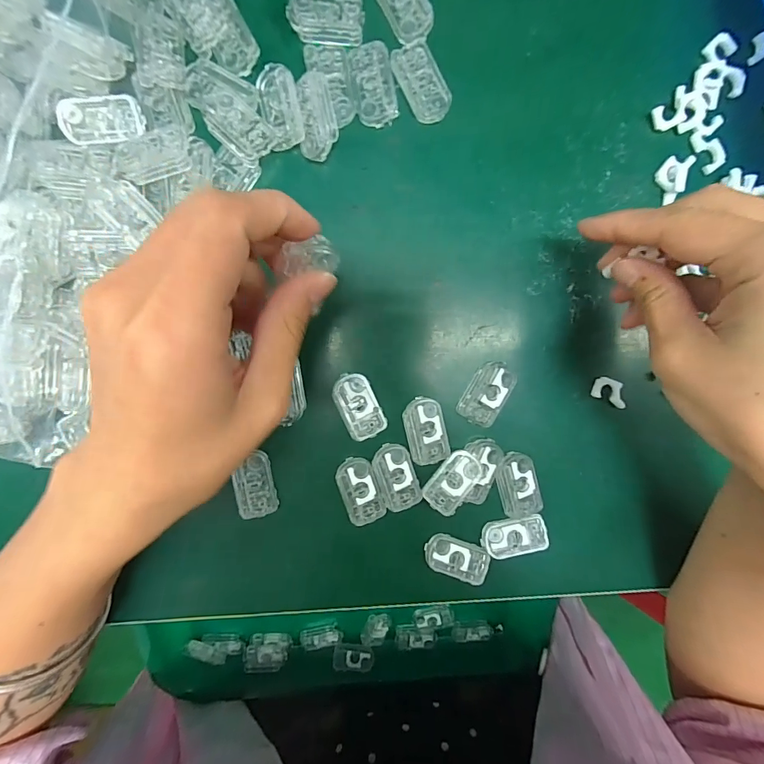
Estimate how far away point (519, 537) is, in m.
0.22
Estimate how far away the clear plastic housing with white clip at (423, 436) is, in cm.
21.9
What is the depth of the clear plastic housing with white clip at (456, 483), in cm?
21.7
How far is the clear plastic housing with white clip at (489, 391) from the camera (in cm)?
22.1
